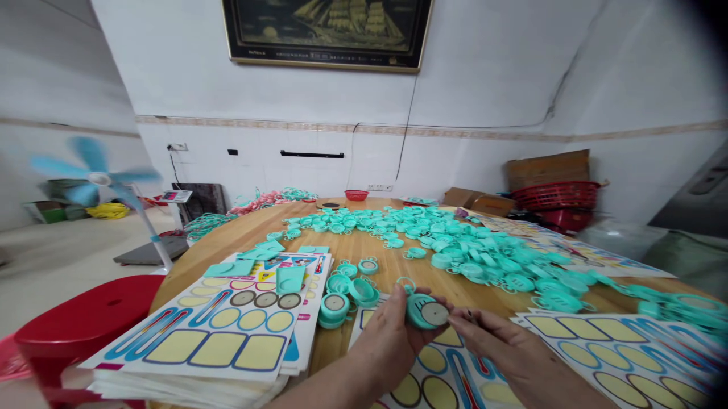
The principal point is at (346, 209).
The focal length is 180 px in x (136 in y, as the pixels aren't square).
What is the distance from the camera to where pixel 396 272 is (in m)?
0.433

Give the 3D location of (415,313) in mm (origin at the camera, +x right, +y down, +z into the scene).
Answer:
(83, 168, 216)

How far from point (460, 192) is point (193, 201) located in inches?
102.14

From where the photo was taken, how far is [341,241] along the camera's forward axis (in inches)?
22.80

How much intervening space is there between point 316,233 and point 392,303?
1.464 feet

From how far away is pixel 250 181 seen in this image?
1.607 meters

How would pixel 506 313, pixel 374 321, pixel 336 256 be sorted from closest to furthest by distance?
pixel 374 321, pixel 506 313, pixel 336 256

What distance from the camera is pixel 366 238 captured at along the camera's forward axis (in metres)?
0.609

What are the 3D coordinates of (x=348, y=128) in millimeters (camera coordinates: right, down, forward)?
(6, -896, 1488)

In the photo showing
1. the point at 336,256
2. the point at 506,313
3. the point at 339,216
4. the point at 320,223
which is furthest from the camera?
the point at 339,216

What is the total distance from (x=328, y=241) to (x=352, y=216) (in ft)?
0.638

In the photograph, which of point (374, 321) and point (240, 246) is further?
point (240, 246)

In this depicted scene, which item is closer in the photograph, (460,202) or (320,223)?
(320,223)

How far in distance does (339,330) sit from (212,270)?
0.937 ft

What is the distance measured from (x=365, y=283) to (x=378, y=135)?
157.0cm

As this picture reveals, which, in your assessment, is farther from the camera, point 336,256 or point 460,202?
point 460,202

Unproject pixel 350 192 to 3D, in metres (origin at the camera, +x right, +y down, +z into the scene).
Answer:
(0.020, -0.141, 1.149)

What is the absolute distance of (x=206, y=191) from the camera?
5.631ft

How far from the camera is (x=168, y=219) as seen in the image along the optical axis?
187.9cm

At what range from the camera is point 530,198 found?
153.1 cm

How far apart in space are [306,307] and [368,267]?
18.4 centimetres

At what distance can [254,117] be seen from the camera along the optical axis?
1412mm

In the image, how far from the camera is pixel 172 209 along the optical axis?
5.843 feet
